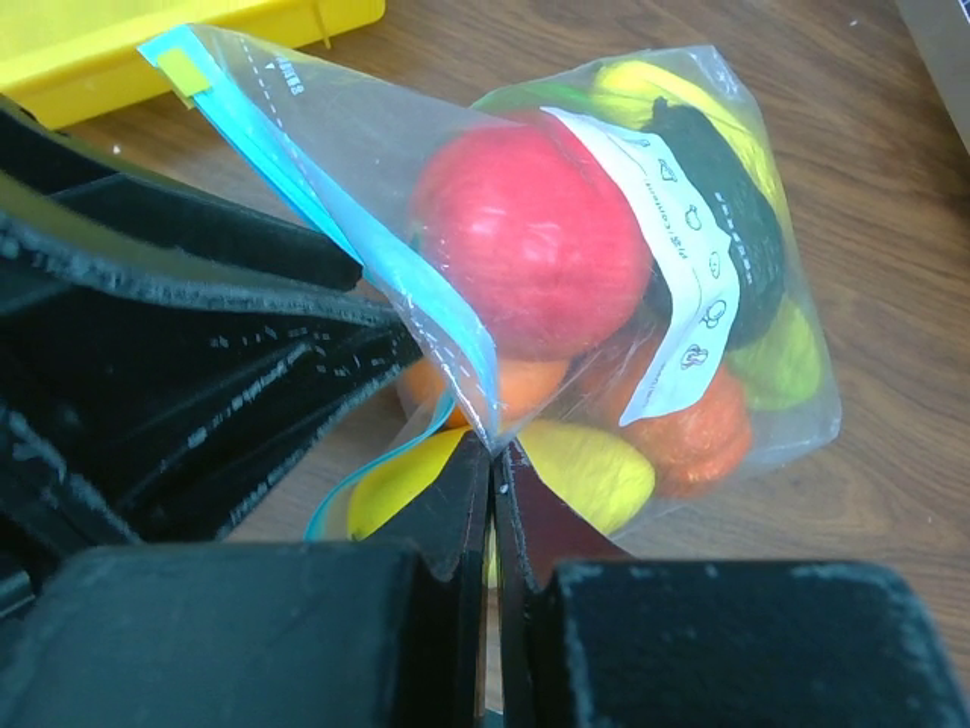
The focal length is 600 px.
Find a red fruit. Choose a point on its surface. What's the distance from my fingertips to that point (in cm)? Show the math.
Where the fingertips would meet: at (491, 445), depth ~ 14.9 cm
Red fruit: at (526, 226), depth ~ 15.9 cm
Forward = object depth - fingertip depth = 15.9 - 14.9 = 1.0 cm
Right of the fingertips ~ 0.9 cm
Down from the fingertips ~ -5.7 cm
Straight-line distance = sqrt(forward**2 + right**2 + down**2) = sqrt(1.0**2 + 0.9**2 + (-5.7)**2) = 5.9 cm
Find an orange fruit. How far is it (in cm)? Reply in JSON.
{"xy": [526, 382], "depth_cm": 16.1}
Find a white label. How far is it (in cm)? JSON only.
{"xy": [685, 238], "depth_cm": 18.3}
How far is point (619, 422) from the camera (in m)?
0.20
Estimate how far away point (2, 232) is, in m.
0.07
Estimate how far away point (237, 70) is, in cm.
15.6
